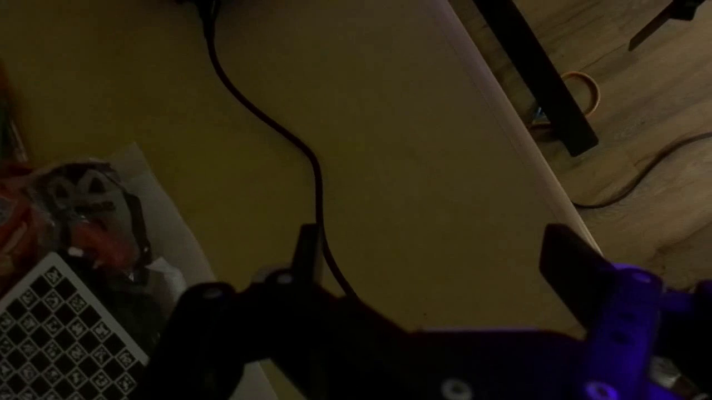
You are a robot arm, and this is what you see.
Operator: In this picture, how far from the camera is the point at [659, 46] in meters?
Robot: 1.170m
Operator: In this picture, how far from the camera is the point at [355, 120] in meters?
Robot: 0.464m
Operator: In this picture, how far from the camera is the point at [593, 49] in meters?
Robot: 1.193m
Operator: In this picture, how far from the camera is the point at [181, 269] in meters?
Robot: 0.474m
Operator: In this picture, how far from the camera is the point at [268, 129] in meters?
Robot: 0.477m
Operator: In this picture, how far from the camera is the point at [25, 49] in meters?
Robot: 0.531m
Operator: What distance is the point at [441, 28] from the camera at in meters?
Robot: 0.456m
